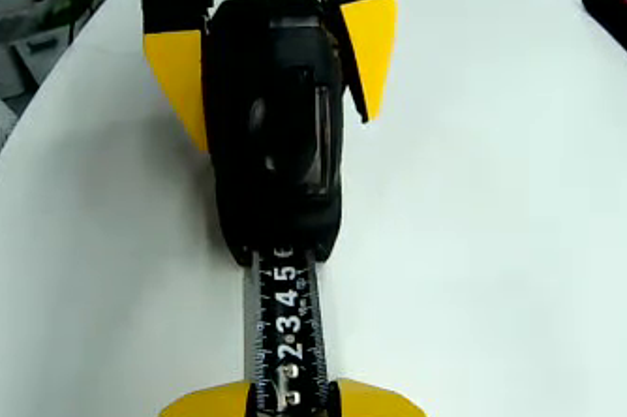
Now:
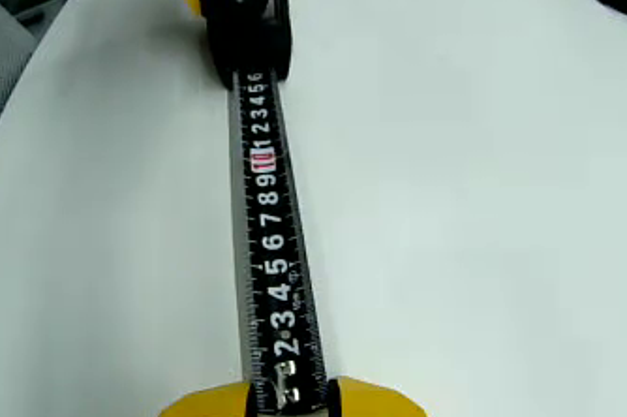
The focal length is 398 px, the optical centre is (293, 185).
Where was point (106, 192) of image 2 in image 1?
[78, 392]
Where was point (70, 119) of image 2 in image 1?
[37, 258]
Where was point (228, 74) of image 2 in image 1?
[239, 236]
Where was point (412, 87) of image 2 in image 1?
[482, 266]
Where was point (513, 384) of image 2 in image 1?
out of view
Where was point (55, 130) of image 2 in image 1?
[19, 271]
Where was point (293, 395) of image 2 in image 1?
moved
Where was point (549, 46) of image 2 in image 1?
out of view
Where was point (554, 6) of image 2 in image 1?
out of view
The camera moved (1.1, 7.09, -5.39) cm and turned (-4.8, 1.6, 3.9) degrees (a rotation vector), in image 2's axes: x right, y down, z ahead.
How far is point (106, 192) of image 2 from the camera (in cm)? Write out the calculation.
Match in image 1: (78, 392)
Lens distortion: too large to triangulate
Depth by eye ≈ 17.9 cm
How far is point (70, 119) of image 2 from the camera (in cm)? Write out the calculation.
Match in image 1: (37, 258)
Lens distortion: too large to triangulate
Depth by eye ≈ 21.5 cm
